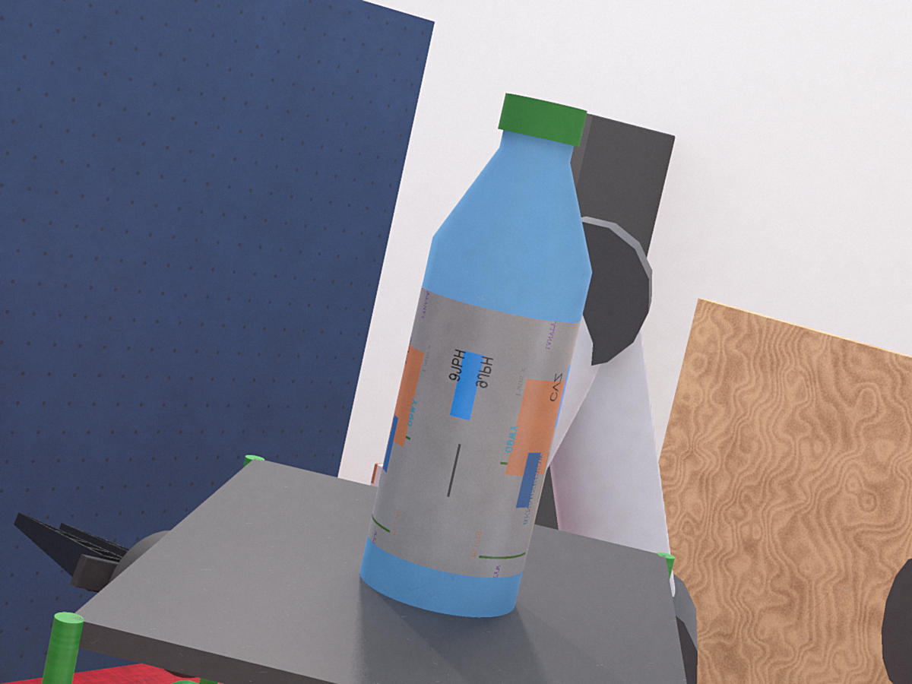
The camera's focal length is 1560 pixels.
Input: Which one is closer up, the bottle at 485,376 or point 908,660?
Output: The bottle at 485,376
Input: Determine whether point 480,87 is positioned farther from the camera than point 551,632. (yes/no)
Output: Yes
Input: What's the z-distance of point 296,314 from the camera? Roughly is fine.
Output: About 1.7 m
Input: If you measured straight from the bottle at 485,376 to point 551,632 with a ruler, what would you get? Roughly is fine.
Output: About 0.1 m
Input: Which is further into the scene, point 549,502 or point 231,333?
Output: Point 549,502
Input: In this picture, how far from the camera is point 86,544? Roughly is fine.
Output: About 1.0 m
Input: If you stretched a string from point 480,87 straight to point 231,333, how long would it be? Roughly is fine.
Output: About 2.9 m
